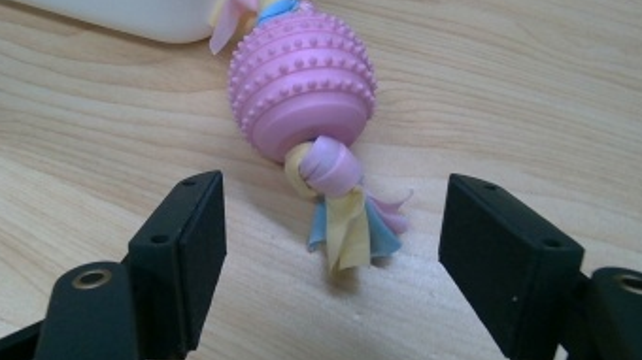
Input: Not the length, the width: how wide is the pink ball (inches)? Roughly is fine. Tell me briefly.
Output: To grasp the pink ball, the gripper must open about 2 inches.
Input: How far is the pink ball from where the picture was taken (inches)? Roughly is fine. Tell me briefly.
Output: The camera sees the pink ball at a depth of 5 inches.
